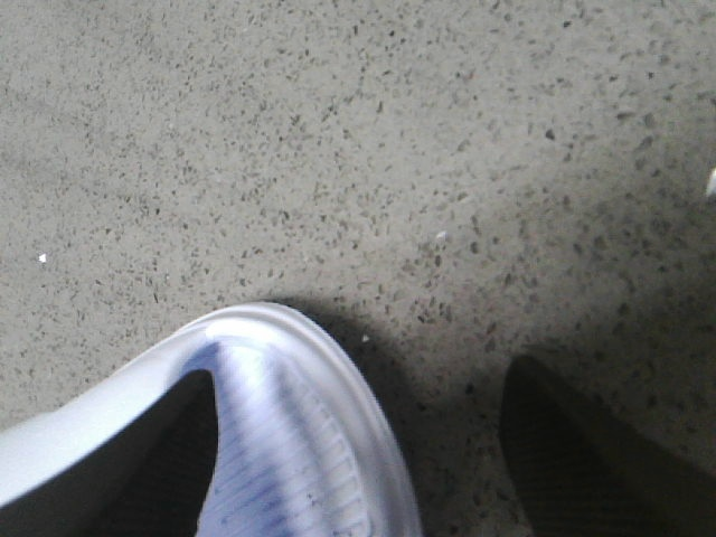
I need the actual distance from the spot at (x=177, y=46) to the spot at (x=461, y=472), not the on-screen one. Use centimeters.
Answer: 20.3 centimeters
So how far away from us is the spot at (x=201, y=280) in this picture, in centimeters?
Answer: 19.5 centimeters
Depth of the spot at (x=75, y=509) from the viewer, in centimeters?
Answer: 6.8 centimeters
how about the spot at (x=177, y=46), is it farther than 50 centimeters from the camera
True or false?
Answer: false
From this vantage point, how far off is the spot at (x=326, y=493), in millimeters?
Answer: 129 millimeters
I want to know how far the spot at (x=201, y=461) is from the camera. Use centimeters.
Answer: 10.6 centimeters
